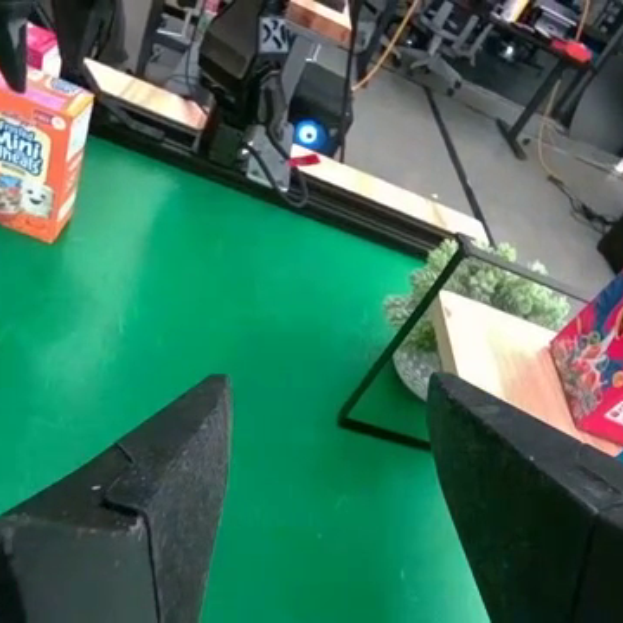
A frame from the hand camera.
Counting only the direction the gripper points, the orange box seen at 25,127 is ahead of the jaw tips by 0.328 m.
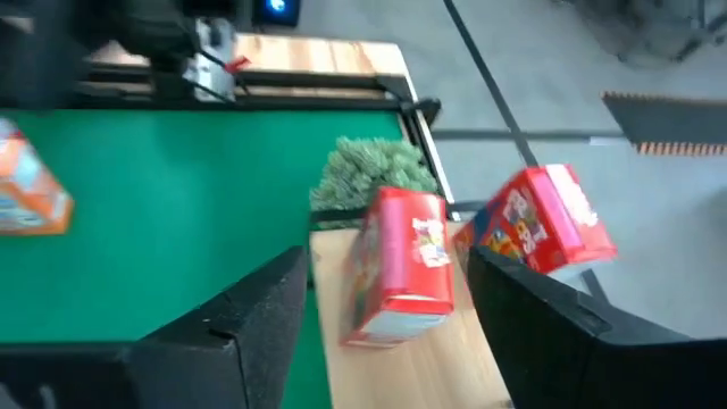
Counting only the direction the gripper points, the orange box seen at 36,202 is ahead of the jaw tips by 0.255 m.
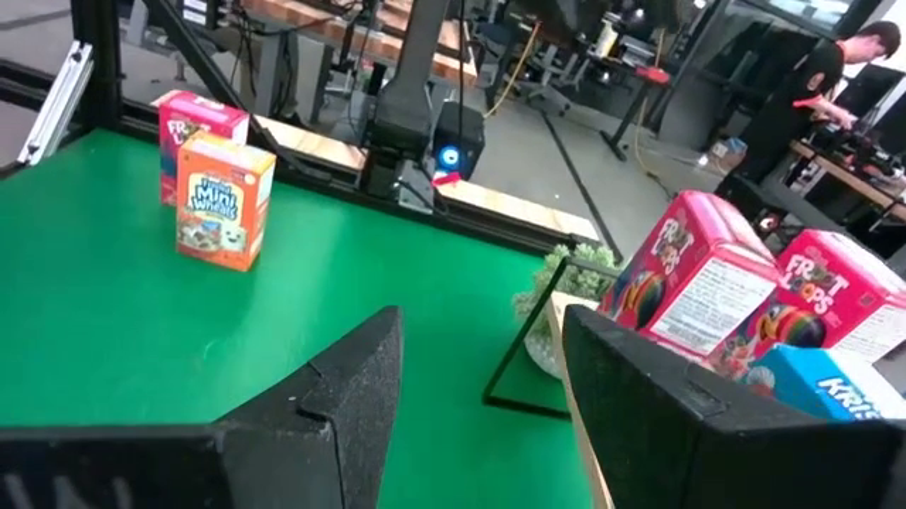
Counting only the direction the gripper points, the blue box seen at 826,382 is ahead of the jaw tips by 0.035 m.
